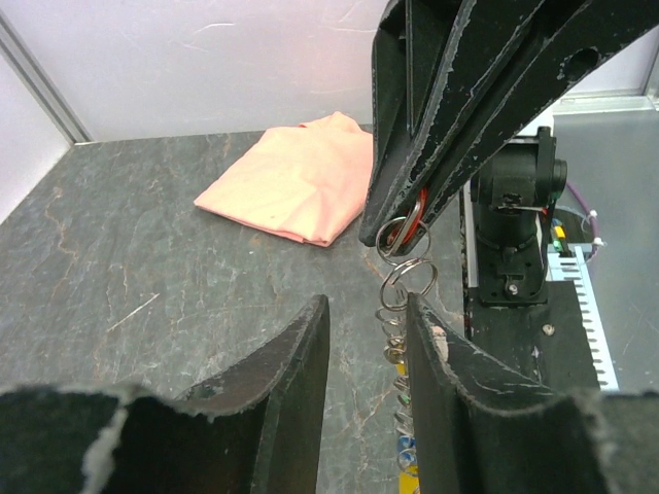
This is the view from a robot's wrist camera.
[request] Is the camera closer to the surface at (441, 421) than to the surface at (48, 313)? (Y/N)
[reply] Y.
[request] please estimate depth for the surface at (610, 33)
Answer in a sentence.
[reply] The camera sees the surface at (610, 33) at a depth of 4.0 inches.
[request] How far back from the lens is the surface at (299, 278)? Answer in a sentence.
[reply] From the viewpoint of this photo, the surface at (299, 278) is 21.2 inches away.
